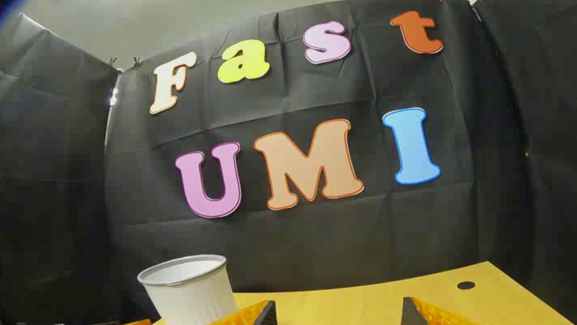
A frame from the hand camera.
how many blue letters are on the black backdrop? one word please one
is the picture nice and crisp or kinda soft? it's a bit soft and grainy, but the big shapes are still easy to make out.
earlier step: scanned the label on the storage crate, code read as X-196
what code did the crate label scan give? it was X-196
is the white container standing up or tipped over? it's standing upright.
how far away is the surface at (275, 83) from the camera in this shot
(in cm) Roughly 93 cm from the viewpoint.
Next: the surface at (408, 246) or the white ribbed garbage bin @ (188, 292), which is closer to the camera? The white ribbed garbage bin @ (188, 292) is the nearer one.
